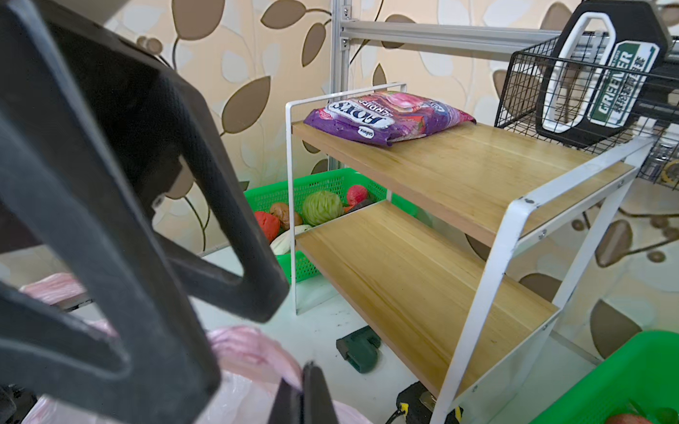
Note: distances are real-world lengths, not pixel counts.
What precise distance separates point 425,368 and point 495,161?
20.2 centimetres

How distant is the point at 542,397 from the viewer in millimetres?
507

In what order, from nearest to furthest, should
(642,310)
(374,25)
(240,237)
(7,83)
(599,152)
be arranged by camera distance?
(7,83) < (240,237) < (599,152) < (642,310) < (374,25)

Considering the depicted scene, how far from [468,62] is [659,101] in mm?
317

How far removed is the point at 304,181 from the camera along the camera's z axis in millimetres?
818

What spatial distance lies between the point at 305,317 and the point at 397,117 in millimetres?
374

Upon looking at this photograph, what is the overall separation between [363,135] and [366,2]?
1.719 feet

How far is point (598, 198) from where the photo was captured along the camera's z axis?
0.290 meters

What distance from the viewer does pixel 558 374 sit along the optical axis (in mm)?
538

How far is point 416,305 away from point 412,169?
0.175 meters

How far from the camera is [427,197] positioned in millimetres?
267

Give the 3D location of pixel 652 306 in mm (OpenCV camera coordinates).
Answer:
(431, 123, 516)

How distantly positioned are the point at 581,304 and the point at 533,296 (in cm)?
22.0

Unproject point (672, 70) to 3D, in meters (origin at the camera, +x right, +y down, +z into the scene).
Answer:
(0.279, -0.114, 0.309)

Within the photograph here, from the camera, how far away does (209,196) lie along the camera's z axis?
0.331 ft

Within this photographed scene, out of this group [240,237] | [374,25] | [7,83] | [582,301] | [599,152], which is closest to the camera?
[7,83]

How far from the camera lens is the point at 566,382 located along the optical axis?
1.736 feet

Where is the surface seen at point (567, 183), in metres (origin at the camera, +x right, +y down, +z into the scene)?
(0.149, -0.018, 0.236)

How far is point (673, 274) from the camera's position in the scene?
0.488 meters

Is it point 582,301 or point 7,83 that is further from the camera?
point 582,301

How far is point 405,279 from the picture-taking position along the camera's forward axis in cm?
44.5

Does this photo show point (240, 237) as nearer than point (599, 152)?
Yes

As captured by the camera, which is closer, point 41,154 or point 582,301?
point 41,154
